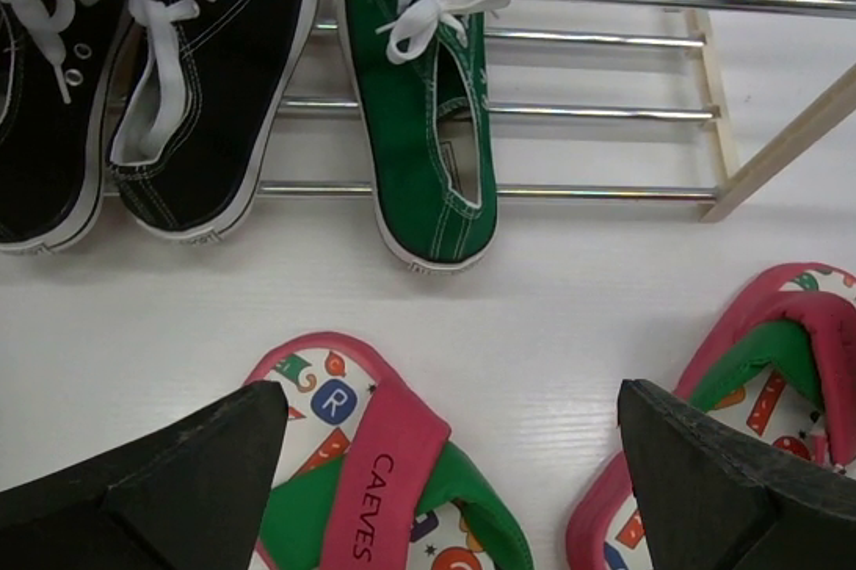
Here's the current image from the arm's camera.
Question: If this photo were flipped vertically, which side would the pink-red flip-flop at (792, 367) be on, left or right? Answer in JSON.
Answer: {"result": "right"}

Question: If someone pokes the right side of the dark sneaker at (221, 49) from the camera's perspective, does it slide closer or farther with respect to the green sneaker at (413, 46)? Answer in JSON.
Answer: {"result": "farther"}

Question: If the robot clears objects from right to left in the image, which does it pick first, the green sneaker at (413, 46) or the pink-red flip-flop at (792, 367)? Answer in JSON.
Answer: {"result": "the pink-red flip-flop"}

